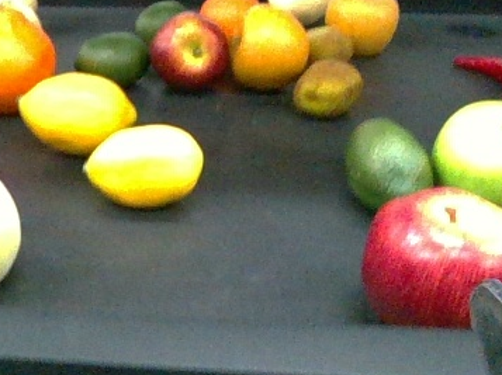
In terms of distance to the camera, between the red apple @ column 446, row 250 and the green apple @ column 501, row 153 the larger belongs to the green apple.
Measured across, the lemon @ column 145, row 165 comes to 0.059 meters.
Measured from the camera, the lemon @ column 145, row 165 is 0.383 meters away.
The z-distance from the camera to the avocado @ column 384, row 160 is 0.380 meters.
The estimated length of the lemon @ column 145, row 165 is 0.085 meters.
